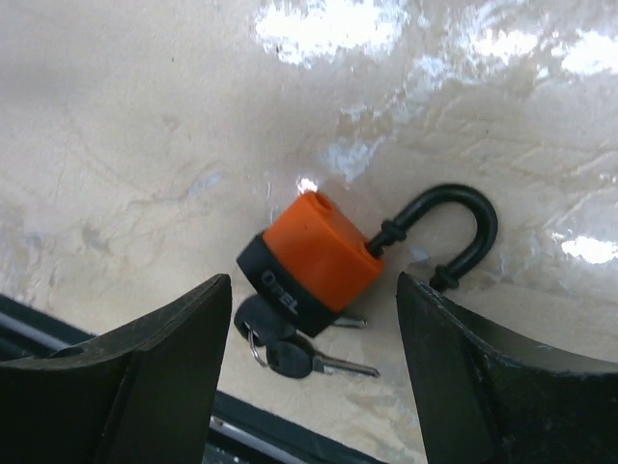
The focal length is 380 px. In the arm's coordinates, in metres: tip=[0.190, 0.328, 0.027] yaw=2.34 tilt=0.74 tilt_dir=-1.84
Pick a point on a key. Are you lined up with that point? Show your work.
Key: at (256, 316)
Going straight down, the gripper lands at: (313, 283)
Gap right in the picture: about -0.027 m
Gap up in the picture: about -0.019 m
Picture right, in the arm's axes = (cos(yaw), sin(yaw)) = (cos(2.34), sin(2.34)) = (-0.696, 0.718)
Picture up, in the arm's axes = (-sin(yaw), cos(yaw)) = (-0.718, -0.696)
Move = gap right * picture right + gap up * picture up = -0.027 * (-0.696, 0.718) + (-0.019) * (-0.718, -0.696) = (0.032, -0.006) m
Goal = tip + move = (0.190, 0.328) + (0.032, -0.006) = (0.222, 0.322) m
Distance to move = sqrt(0.032^2 + (-0.006)^2) = 0.033 m
Lined up (within 0.02 m)? 0.033 >= 0.02, so no
